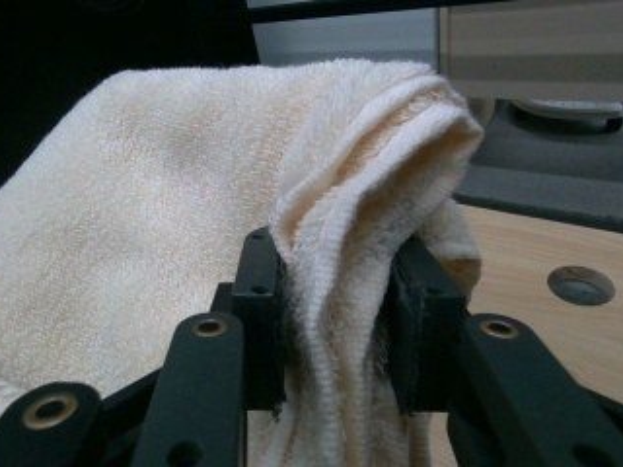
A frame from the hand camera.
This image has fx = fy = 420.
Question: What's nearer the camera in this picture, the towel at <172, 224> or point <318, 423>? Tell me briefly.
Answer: Closer: point <318, 423>

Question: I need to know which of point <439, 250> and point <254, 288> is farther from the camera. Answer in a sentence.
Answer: I think point <439, 250>.

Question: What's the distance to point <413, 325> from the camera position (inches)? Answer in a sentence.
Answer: Its depth is about 2.9 inches.

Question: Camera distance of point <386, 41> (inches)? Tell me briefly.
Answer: Looks like 53.4 inches.

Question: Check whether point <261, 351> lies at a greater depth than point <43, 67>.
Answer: No

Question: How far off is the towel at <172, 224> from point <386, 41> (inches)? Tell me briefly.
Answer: Around 55.9 inches, point to point.

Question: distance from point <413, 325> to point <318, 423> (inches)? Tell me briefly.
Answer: Estimated: 1.0 inches.

